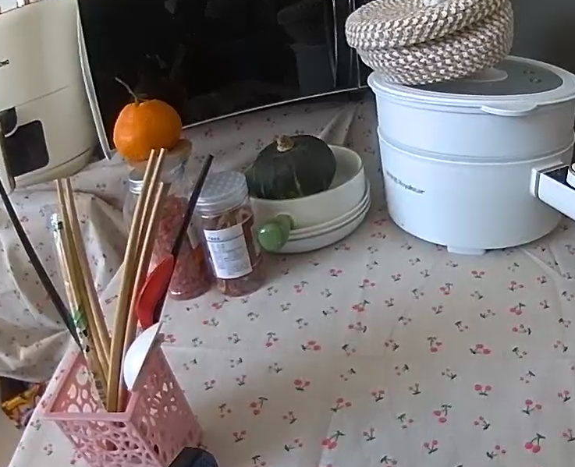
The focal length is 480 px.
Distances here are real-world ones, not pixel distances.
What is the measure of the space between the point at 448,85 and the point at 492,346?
25.6 centimetres

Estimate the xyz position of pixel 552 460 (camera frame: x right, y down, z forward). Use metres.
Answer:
(0.178, 0.156, 0.267)

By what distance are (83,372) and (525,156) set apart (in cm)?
42.2

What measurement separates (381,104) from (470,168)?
0.379 ft

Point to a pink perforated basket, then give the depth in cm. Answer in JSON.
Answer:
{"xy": [120, 431], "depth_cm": 27.5}

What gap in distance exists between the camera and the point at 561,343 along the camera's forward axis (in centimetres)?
35.8

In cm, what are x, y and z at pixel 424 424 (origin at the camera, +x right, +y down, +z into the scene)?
(9.8, 14.1, 32.5)

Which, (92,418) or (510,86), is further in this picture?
(510,86)

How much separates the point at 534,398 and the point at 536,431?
34 mm

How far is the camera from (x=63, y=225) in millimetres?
322

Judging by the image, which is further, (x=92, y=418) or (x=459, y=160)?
(x=459, y=160)

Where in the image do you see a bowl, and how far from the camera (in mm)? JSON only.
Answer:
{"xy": [326, 203], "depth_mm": 508}

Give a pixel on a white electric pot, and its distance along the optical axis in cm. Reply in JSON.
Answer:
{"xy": [475, 162], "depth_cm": 42.5}

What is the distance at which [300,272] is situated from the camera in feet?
1.70

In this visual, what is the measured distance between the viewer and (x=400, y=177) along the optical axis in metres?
0.49

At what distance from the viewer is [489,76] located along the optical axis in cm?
44.9

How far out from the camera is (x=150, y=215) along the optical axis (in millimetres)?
288

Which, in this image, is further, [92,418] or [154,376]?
[154,376]

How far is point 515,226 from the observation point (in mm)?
455

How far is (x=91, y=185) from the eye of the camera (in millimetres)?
689
